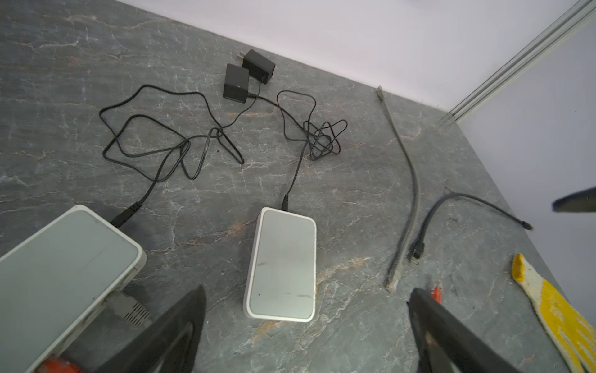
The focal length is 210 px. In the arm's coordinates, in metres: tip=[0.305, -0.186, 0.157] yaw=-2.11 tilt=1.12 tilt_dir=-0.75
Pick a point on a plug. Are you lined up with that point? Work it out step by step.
Plug: at (259, 66)
Spot straight below the gripper: (240, 325)
Error right in the picture ≈ -0.028 m, ignoring height (the point only appears right of the landing spot because of the viewpoint)
Error up in the picture ≈ 0.351 m
Picture right, in the arm's axes = (cos(yaw), sin(yaw)) = (cos(-2.11), sin(-2.11)) = (-0.513, -0.858)
Picture up, in the arm's axes = (-sin(yaw), cos(yaw)) = (0.858, -0.513)
Move = error right * picture right + error up * picture up = -0.028 * (-0.513, -0.858) + 0.351 * (0.858, -0.513) = (0.316, -0.156) m
New position = tip + move = (0.305, -0.186) + (0.316, -0.156) = (0.621, -0.342) m
Distance to move = sqrt(0.316^2 + (-0.156)^2) = 0.352 m
Lined up (within 0.02 m)? 0.352 >= 0.02, so no
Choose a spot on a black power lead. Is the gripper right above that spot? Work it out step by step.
Black power lead: at (417, 250)
Spot straight below the gripper: (240, 325)
Error right in the picture ≈ 0.251 m
Error up in the picture ≈ 0.093 m
Picture right, in the arm's axes = (cos(yaw), sin(yaw)) = (cos(-2.11), sin(-2.11)) = (-0.513, -0.858)
Picture up, in the arm's axes = (-sin(yaw), cos(yaw)) = (0.858, -0.513)
Move = error right * picture right + error up * picture up = 0.251 * (-0.513, -0.858) + 0.093 * (0.858, -0.513) = (-0.049, -0.263) m
New position = tip + move = (0.305, -0.186) + (-0.049, -0.263) = (0.256, -0.449) m
Distance to move = sqrt((-0.049)^2 + (-0.263)^2) = 0.268 m
Lined up (within 0.02 m)? 0.268 >= 0.02, so no
